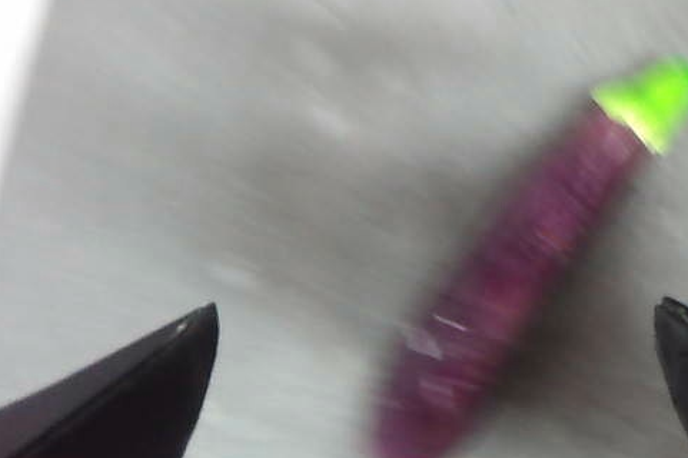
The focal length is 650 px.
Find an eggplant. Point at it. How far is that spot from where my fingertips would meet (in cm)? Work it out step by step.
Where the fingertips would meet: at (438, 322), depth ≈ 13.3 cm
Eggplant: at (521, 262), depth ≈ 22.6 cm
Ahead = object depth - fingertip depth = 22.6 - 13.3 = 9.3 cm
Right of the fingertips ≈ 2.9 cm
Down from the fingertips ≈ -0.2 cm
Distance = √(ahead² + right² + down²) = √(9.3² + 2.9² + (-0.2)²) = 9.7 cm
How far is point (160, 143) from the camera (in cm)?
35.0
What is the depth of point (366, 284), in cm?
29.0
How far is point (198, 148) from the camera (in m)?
0.337
